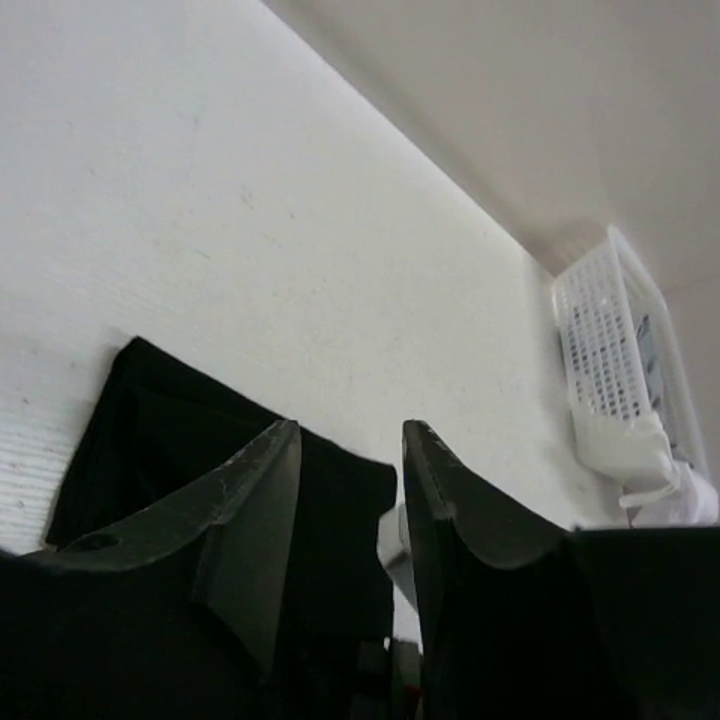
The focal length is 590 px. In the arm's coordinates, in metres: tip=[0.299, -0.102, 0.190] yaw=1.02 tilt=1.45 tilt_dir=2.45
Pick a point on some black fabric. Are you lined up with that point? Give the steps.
Black fabric: pixel (165, 423)
Where the gripper would land if lowered straight down: (50, 536)
Error right in the picture ≈ 0.038 m
Error up in the picture ≈ 0.062 m
Picture right, in the arm's axes = (cos(yaw), sin(yaw)) = (cos(1.02), sin(1.02)) = (0.523, 0.852)
Picture up, in the arm's axes = (-sin(yaw), cos(yaw)) = (-0.852, 0.523)
Move = error right × picture right + error up × picture up = 0.038 × (0.523, 0.852) + 0.062 × (-0.852, 0.523) = (-0.033, 0.065) m
Goal = tip + move = (0.299, -0.102) + (-0.033, 0.065) = (0.266, -0.037) m
Length of the move = √((-0.033)² + 0.065²) = 0.073 m
Lined up (within 0.02 m)? 0.073 ≥ 0.02, so no
